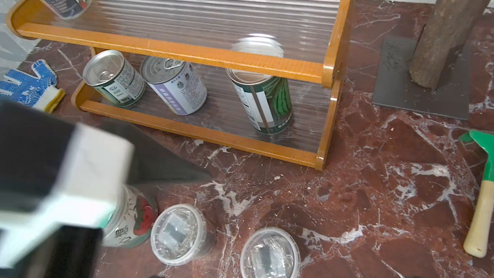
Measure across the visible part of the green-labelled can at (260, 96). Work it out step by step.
True size ≈ 6.6 cm
Edge pixels: (243, 105), (288, 84)
Apparent size = √((288 − 243)² + (105 − 84)²) = 50 px
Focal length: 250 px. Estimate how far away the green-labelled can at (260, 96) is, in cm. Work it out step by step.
Distance = focal length × true size ÷ apparent size = 250 × 6.6 ÷ 50 = 33.0 cm
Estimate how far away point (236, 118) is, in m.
0.43
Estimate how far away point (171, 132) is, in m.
0.43
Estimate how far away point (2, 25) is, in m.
0.60
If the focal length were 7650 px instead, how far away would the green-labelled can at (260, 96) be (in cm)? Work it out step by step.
Distance = focal length × true size ÷ apparent size = 7650 × 6.6 ÷ 50 = 1009.8 cm
